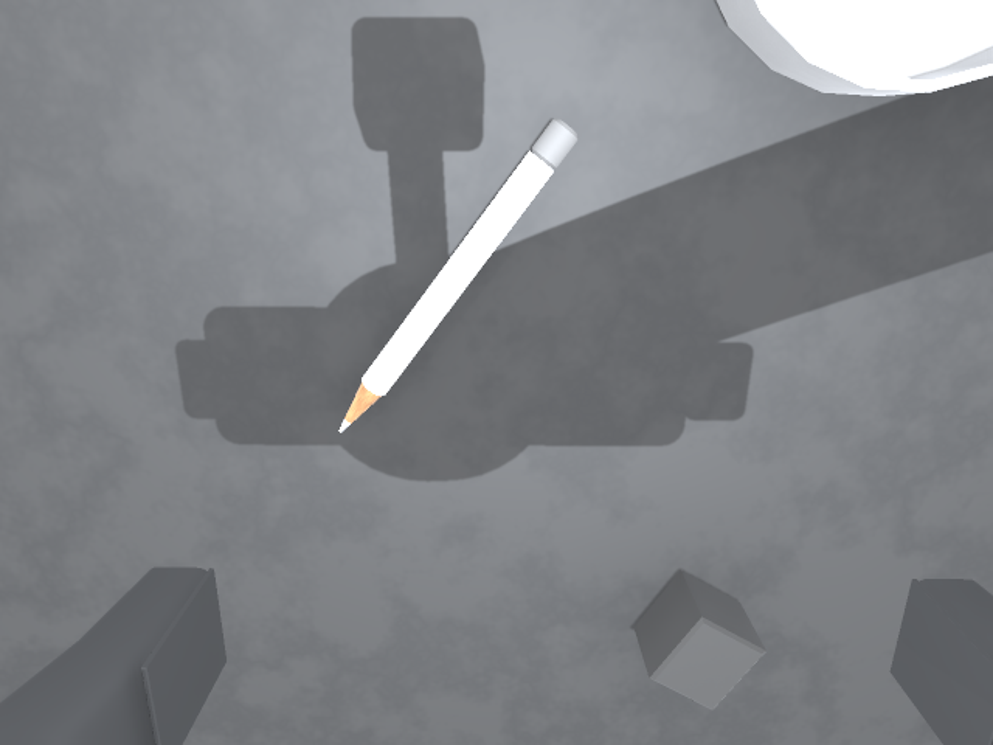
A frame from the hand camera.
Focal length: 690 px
Hey, is the hand aimed at the pencil to within about 2 centimetres? Reply YES or NO.
NO.

Hey, is the hand aimed at the block to within about 3.9 centimetres? Reply YES or NO.
NO.

Hey, is the hand aimed at the point at (396, 616) to within about 4 centimetres? Reply YES or NO.
NO.

Is the point at (110, 492) less than 40 centimetres from where the fingers end? Reply YES or NO.
YES.

For pointing straight at the point at (266, 308), is the needed shift up or down in the camera frame?
Up.

Tell me whether the jaws would still fall short of the point at (396, 616) once pushed 20 centimetres along their axis. Reply YES or NO.
NO.

How far must the end effector move forward until its tips are level with the pencil?
10.0 centimetres.

how far ahead along the gripper direction is the block
8.6 centimetres.

